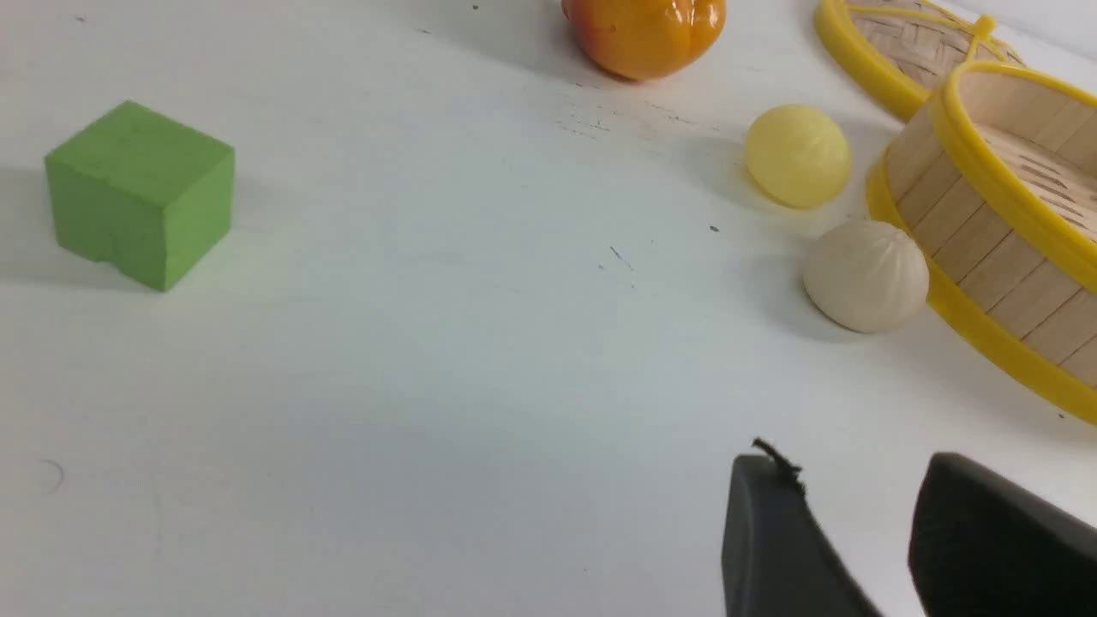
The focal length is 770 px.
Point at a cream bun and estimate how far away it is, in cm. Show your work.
Location: (866, 276)
Edges: (831, 230), (902, 324)
Apparent size = √((902 − 831)² + (324 − 230)²) = 118 px
True size ≈ 4.9 cm
Depth = focal length × true size / apparent size = 770 × 4.9 / 118 = 32.0 cm
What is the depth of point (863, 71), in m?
0.523
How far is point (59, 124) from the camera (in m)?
0.261
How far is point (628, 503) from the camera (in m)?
0.236
